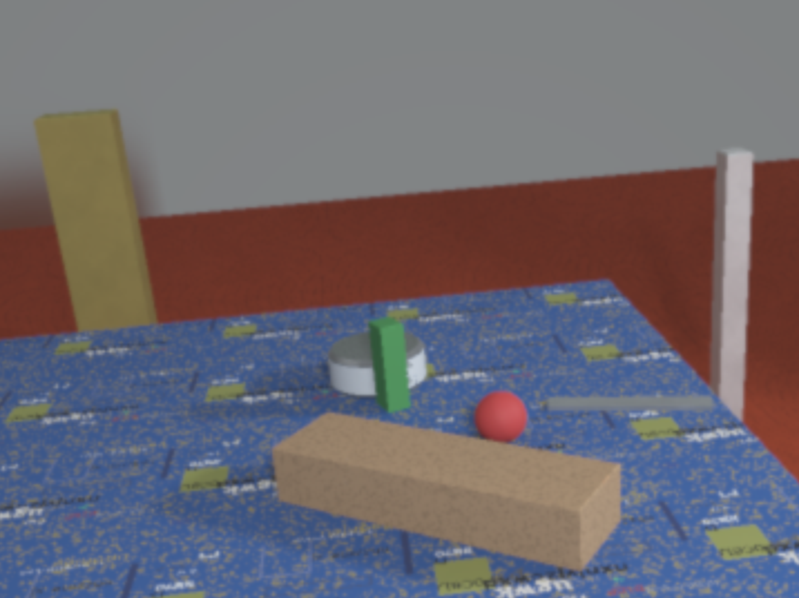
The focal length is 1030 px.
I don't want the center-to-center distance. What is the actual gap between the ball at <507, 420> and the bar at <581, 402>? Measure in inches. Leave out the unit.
2
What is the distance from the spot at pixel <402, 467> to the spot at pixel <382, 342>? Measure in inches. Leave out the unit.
7
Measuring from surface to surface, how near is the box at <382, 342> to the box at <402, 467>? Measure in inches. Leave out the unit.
4
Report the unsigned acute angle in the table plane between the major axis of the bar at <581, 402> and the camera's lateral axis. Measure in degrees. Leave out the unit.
11
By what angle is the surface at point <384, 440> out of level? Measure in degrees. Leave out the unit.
0
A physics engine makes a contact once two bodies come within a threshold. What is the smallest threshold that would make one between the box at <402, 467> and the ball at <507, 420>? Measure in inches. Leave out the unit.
2
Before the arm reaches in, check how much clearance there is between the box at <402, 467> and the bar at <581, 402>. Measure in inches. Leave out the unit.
6
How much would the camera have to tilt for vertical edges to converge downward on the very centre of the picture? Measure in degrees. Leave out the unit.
73
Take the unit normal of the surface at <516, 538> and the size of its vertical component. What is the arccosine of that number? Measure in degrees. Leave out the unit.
90
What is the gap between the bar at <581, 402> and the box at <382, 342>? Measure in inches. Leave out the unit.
4
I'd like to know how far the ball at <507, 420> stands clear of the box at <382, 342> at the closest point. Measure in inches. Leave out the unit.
3
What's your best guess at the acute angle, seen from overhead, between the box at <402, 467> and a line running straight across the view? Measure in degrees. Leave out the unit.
32
